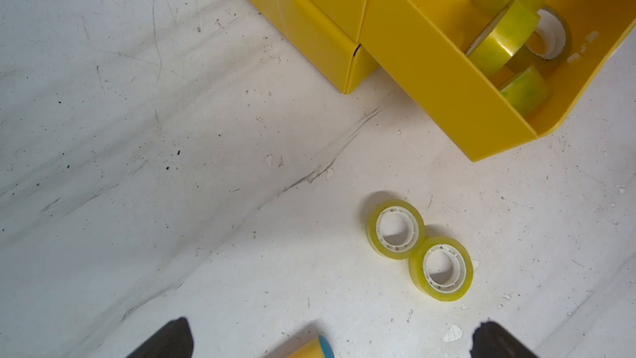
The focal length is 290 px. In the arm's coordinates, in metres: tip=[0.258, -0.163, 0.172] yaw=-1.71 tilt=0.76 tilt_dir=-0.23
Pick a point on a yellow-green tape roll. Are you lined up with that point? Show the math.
Yellow-green tape roll: at (439, 263)
Spot straight below the gripper: (319, 293)
Offset right in the image ≈ 0.105 m
Offset up in the image ≈ 0.022 m
Image right, in the arm's axes = (cos(yaw), sin(yaw)) = (cos(-1.71), sin(-1.71)) = (-0.139, -0.990)
Image up, in the arm's axes = (-sin(yaw), cos(yaw)) = (0.990, -0.139)
Move = offset right × image right + offset up × image up = 0.105 × (-0.139, -0.990) + 0.022 × (0.990, -0.139) = (0.007, -0.107) m
New position = tip + move = (0.258, -0.163) + (0.007, -0.107) = (0.265, -0.270) m
Distance to move = √(0.007² + (-0.107)²) = 0.107 m
Lined up (within 0.02 m)? 0.107 ≥ 0.02, so no
